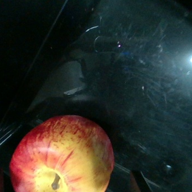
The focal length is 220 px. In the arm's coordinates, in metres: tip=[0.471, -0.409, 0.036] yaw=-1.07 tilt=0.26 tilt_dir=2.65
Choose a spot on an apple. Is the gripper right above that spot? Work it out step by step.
Apple: pixel (62, 167)
Where the gripper would land: (66, 182)
Gap right in the image ≈ 0.006 m
Gap up in the image ≈ 0.028 m
Image right, in the arm's axes = (cos(yaw), sin(yaw)) = (cos(-1.07), sin(-1.07)) = (0.480, -0.877)
Image up, in the arm's axes = (-sin(yaw), cos(yaw)) = (0.877, 0.480)
Move = gap right × image right + gap up × image up = 0.006 × (0.480, -0.877) + 0.028 × (0.877, 0.480) = (0.027, 0.008) m
New position = tip + move = (0.471, -0.409) + (0.027, 0.008) = (0.498, -0.401) m
Distance to move = √(0.027² + 0.008²) = 0.028 m
Lined up (within 0.02 m)? 0.028 ≥ 0.02, so no
